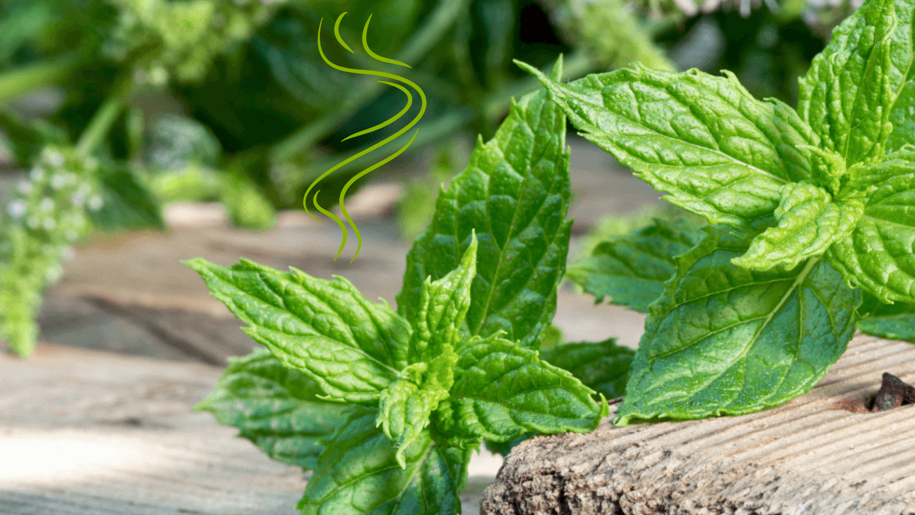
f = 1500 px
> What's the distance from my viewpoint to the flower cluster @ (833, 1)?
417 millimeters
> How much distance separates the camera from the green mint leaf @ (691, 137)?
276 millimeters
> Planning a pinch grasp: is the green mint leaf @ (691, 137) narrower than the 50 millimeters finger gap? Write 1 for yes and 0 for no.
1
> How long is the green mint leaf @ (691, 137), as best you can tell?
57 millimeters
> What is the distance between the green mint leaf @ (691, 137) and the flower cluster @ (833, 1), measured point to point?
156 millimeters
